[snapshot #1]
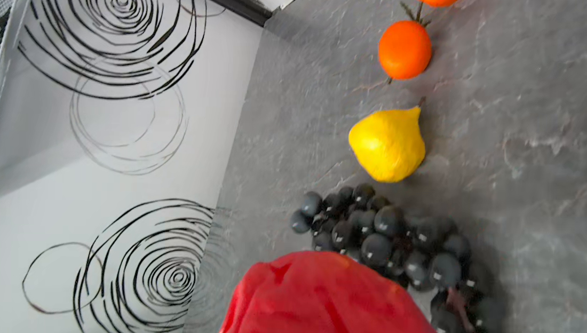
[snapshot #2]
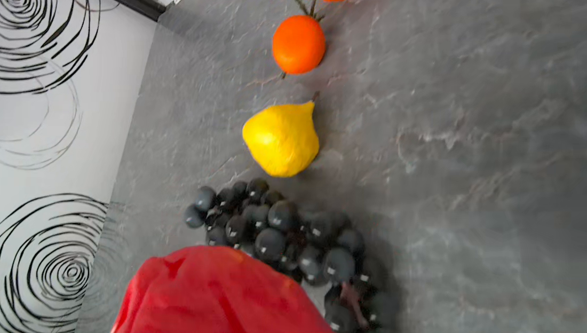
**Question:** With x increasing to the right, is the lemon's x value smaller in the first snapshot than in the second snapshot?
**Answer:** No.

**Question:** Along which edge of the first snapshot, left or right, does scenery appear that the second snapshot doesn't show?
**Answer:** Left.

